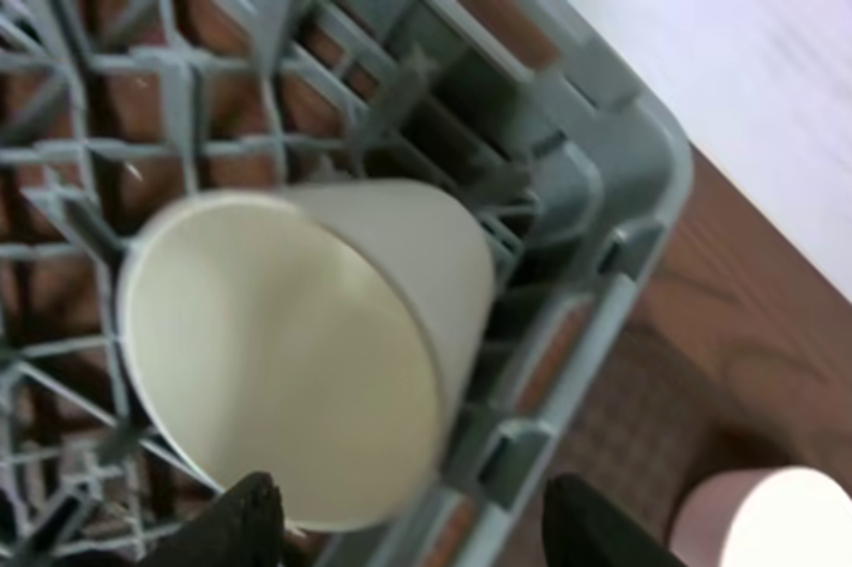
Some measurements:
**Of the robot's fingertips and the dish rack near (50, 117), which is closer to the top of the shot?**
the dish rack near (50, 117)

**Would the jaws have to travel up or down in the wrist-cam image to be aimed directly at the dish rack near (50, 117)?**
up

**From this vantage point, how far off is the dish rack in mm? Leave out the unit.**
220

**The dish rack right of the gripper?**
nope

